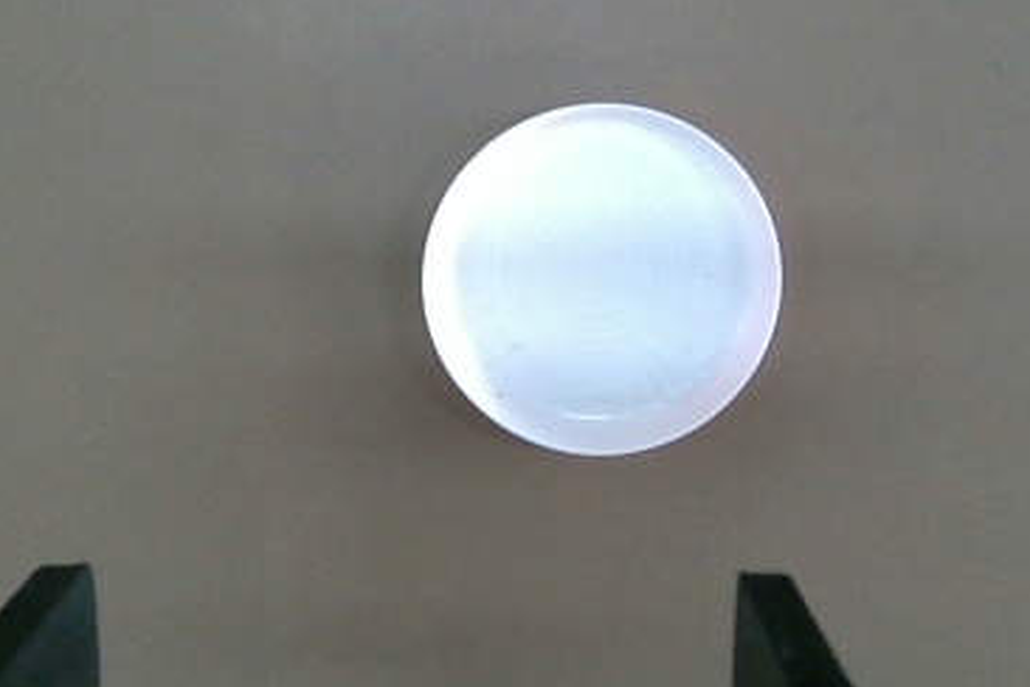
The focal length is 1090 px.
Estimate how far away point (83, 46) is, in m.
0.571
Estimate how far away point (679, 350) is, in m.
0.580
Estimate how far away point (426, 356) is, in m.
0.590
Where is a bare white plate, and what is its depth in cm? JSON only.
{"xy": [606, 266], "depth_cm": 57.5}
